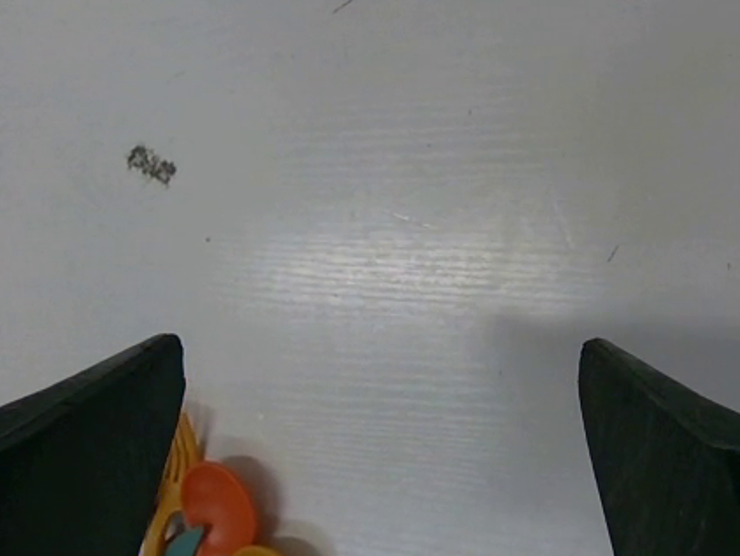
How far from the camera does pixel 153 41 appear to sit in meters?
0.32

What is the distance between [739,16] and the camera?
0.685ft

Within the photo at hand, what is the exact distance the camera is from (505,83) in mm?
242

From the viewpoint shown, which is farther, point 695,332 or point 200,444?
point 200,444

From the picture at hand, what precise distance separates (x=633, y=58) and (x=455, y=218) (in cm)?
8.1

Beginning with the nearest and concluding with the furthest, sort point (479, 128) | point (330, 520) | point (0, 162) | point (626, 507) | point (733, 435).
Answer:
point (733, 435), point (626, 507), point (479, 128), point (330, 520), point (0, 162)

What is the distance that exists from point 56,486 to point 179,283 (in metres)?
0.21

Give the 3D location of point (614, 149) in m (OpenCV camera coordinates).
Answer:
(0.082, -0.043, 0.226)

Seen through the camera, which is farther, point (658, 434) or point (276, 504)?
point (276, 504)

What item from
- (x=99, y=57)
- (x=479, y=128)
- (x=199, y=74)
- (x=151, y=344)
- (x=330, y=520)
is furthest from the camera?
(x=99, y=57)

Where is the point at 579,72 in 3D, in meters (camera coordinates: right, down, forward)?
(0.072, -0.070, 0.231)

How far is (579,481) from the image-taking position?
0.762 ft

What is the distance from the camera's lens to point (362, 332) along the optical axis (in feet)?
0.88

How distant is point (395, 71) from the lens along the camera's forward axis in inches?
10.29

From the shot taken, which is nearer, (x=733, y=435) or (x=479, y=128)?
(x=733, y=435)

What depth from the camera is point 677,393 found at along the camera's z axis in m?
0.10

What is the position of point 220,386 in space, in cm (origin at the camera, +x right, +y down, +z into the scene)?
(-6.4, 4.6, 29.9)

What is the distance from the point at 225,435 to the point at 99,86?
17.4 centimetres

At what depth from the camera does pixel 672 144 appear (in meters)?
0.22

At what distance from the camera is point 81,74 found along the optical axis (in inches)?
13.18

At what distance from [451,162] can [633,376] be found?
0.15 m

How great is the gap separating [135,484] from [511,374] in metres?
0.15

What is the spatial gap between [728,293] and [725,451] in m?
0.15
